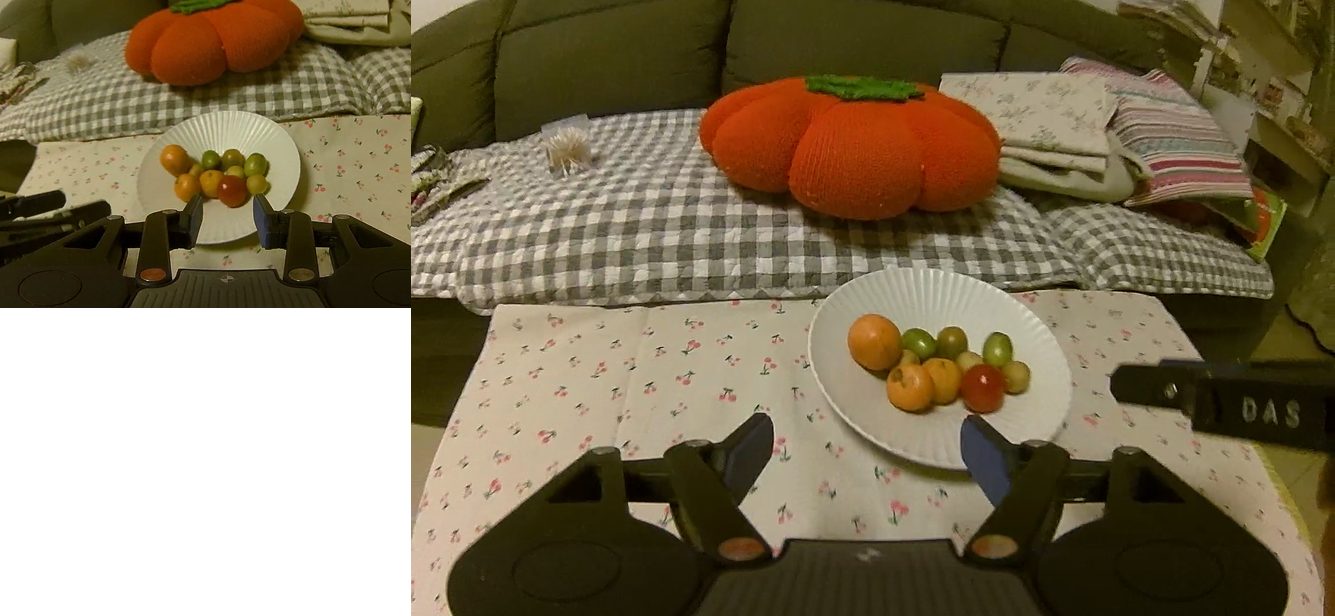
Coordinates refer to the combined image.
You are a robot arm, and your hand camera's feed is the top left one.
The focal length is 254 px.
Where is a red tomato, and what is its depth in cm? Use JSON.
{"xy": [232, 191], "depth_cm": 28.9}
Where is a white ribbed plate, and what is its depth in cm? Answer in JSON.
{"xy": [261, 132], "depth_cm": 35.9}
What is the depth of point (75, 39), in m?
0.89
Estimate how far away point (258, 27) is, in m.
0.38
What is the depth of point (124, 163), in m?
0.41
